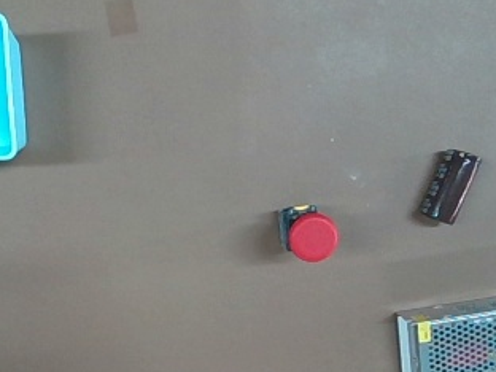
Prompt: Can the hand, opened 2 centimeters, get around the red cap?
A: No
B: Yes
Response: A

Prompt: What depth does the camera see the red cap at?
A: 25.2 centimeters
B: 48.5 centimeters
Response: B

